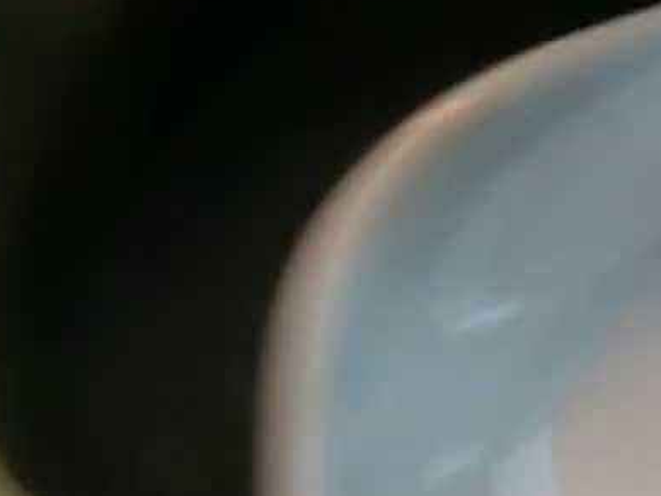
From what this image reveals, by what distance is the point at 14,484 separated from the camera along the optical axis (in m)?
0.24

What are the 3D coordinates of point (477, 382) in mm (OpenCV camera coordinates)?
(20, 19, 217)

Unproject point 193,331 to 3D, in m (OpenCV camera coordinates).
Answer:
(-0.021, 0.013, 0.233)

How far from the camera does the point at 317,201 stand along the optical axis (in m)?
0.22

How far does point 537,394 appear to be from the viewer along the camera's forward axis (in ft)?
0.71

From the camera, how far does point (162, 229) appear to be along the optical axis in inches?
9.10

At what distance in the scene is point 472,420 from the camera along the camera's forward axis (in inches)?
8.56

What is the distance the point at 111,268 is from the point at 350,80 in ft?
0.15

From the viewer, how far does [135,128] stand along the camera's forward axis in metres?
0.22

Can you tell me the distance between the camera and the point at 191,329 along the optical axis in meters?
0.23

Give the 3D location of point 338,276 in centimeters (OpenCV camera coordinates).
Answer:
(0.1, 0.4, 20.7)

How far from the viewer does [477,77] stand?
0.20 meters

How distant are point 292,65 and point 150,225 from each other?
0.106ft

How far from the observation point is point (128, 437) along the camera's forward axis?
9.39 inches
